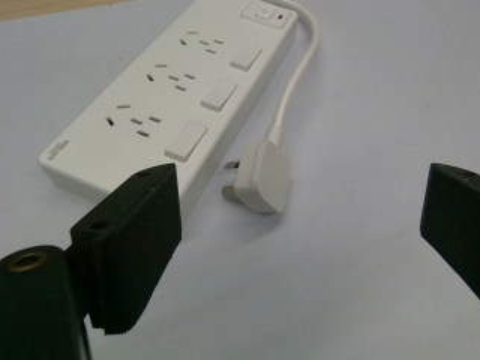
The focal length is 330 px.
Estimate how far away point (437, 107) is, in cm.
27.0
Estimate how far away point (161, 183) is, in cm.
8.9
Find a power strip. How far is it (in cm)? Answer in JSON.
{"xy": [167, 116], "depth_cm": 20.7}
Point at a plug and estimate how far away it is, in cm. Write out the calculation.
Location: (261, 183)
Edges: (255, 143), (255, 210)
Size in pixels = 210 - 143 = 67 px
Physical size ≈ 3.9 cm
Depth = focal length · physical size / size in pixels = 330 · 3.9 / 67 = 19.2 cm
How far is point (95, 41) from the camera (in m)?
0.27
